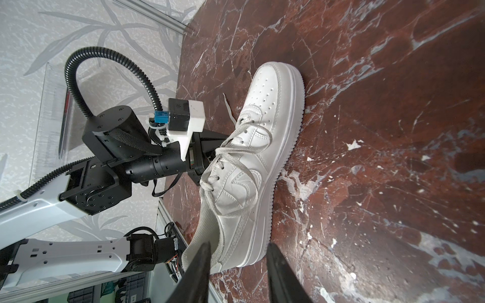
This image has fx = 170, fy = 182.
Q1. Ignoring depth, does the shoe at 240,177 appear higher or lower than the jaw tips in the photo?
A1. Higher.

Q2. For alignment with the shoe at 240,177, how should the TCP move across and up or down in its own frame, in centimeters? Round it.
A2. Right: 1 cm and down: 3 cm.

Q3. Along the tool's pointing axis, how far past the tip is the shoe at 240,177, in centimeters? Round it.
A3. Approx. 11 cm.

